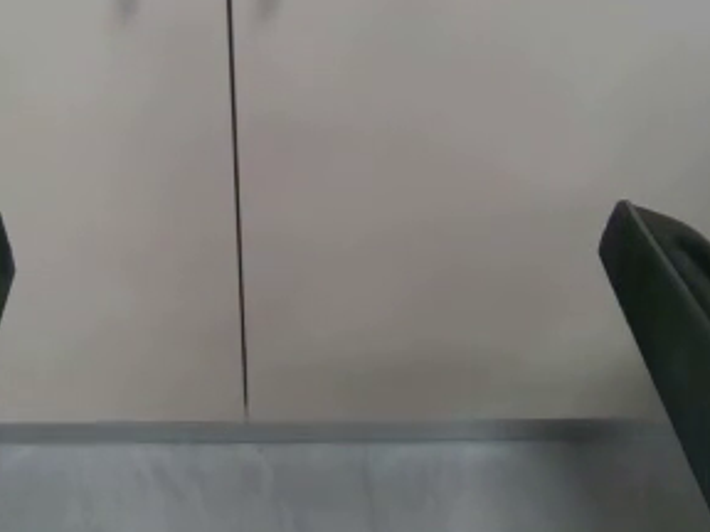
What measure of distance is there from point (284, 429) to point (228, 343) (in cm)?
24.2

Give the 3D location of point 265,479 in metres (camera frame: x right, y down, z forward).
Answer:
(-0.100, 0.234, 0.872)

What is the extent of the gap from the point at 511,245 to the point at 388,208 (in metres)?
0.107

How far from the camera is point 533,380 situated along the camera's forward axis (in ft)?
2.539

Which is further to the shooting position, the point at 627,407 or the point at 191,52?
the point at 627,407

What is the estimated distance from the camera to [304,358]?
718 mm

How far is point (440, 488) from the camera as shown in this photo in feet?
2.902

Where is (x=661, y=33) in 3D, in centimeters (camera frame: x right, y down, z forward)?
(18.6, -14.3, 51.7)

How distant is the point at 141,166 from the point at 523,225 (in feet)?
0.940

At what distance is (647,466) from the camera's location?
92.8 centimetres

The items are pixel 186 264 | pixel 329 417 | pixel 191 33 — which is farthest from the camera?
pixel 329 417

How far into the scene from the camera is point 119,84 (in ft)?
1.622

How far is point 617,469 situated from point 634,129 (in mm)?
487

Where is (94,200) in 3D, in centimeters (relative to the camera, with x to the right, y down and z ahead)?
(-18.7, -4.7, 55.8)

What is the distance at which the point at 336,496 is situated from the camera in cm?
86.4

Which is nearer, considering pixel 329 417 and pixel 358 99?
pixel 358 99

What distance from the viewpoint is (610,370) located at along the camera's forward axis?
77.0 cm

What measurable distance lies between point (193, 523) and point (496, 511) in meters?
0.321

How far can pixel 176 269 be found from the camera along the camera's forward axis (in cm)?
61.9

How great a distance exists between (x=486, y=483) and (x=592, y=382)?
187 mm

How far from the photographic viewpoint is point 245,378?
730 mm

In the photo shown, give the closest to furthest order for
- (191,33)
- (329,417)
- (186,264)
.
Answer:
(191,33), (186,264), (329,417)
